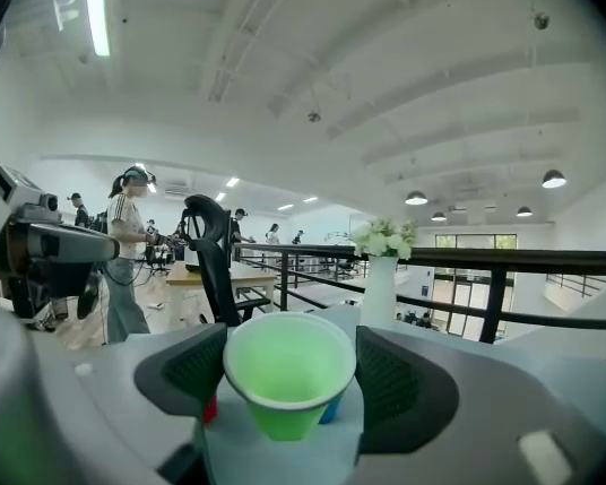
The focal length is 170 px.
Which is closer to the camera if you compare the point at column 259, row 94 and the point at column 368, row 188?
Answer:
the point at column 259, row 94
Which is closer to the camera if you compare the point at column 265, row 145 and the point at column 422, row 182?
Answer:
the point at column 265, row 145
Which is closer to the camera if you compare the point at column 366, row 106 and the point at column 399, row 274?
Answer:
the point at column 366, row 106
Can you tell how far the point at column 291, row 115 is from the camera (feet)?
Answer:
9.7 ft
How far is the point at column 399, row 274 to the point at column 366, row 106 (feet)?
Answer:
18.3 ft
